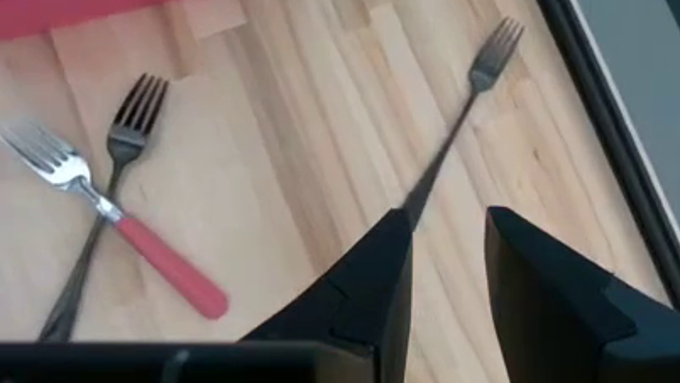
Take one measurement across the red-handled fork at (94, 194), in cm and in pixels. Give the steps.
True span ≈ 19.8 cm
Edges: (10, 122), (227, 307)
Span in pixels = √((227 − 10)² + (307 − 122)²) = 285 px
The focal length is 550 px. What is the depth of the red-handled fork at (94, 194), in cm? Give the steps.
Distance from the camera = focal length × true span ÷ span in pixels = 550 × 19.8 ÷ 285 = 38.2 cm
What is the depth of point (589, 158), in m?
0.490
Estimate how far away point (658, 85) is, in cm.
153.4
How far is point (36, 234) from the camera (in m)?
0.367
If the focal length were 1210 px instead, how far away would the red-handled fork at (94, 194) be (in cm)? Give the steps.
Distance from the camera = focal length × true span ÷ span in pixels = 1210 × 19.8 ÷ 285 = 84.1 cm
